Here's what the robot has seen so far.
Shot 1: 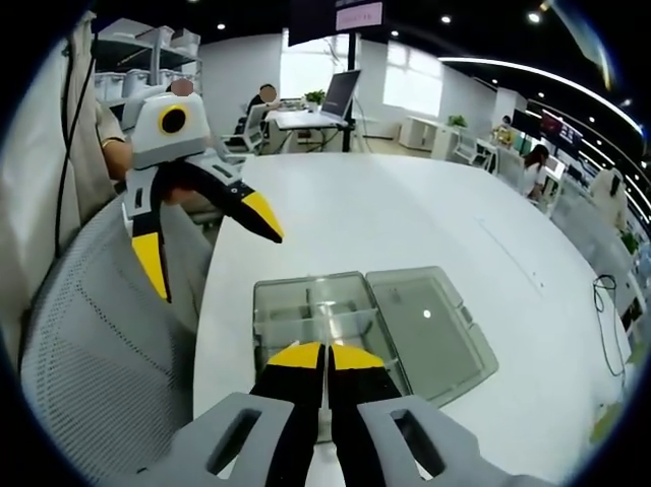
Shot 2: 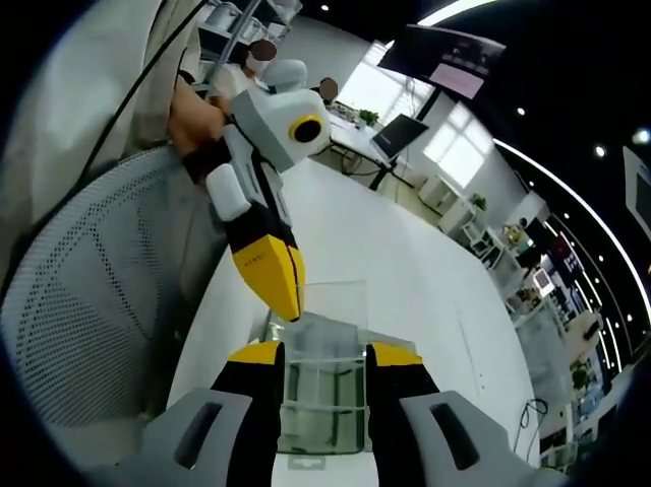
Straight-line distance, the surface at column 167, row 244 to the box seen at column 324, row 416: 0.28 metres.
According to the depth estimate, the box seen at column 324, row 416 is 0.19 metres from the camera.
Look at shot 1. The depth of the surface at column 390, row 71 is 3.40 metres.
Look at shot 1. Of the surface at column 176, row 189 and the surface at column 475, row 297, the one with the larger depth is the surface at column 475, row 297.
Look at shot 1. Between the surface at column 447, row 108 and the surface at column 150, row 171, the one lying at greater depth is the surface at column 447, row 108.
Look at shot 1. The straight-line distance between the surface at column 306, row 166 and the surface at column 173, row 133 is 0.51 metres.
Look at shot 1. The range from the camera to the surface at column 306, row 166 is 0.61 metres.
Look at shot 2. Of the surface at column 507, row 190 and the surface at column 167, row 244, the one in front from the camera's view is the surface at column 167, row 244.
